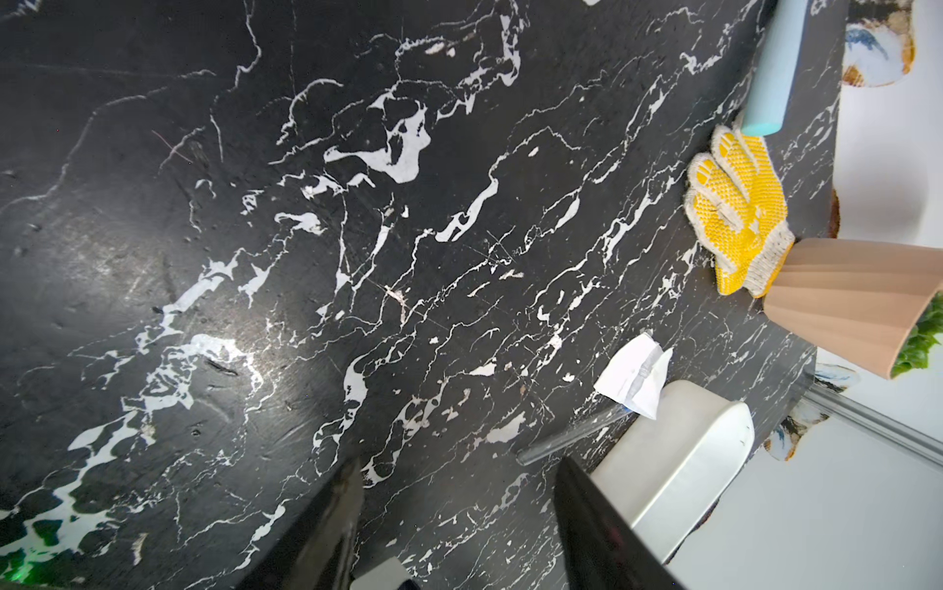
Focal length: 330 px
> To point the jaws dead-on at the yellow glove, how much should they move horizontally and vertically in the gripper's frame, in cm? Roughly is fine.
25 centimeters right, 2 centimeters up
> The yellow glove: how far in front of the fingers, along the direction the hand points, in cm? Roughly is fine.
23 centimeters
